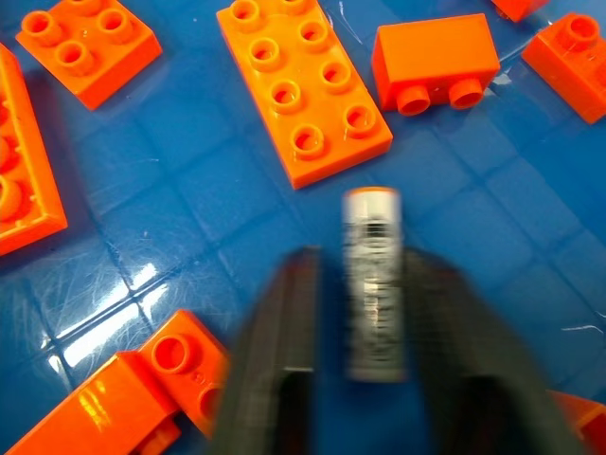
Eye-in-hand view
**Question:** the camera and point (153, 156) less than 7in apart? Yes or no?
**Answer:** Yes.

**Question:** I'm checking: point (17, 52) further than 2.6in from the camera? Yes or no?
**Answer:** Yes.

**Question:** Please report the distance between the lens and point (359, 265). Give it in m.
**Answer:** Around 0.097m.

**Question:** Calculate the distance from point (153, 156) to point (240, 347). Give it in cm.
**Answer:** Around 8.0cm.

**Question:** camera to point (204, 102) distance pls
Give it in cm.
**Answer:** Around 12.6cm.

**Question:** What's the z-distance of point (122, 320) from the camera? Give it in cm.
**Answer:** Around 10.8cm.

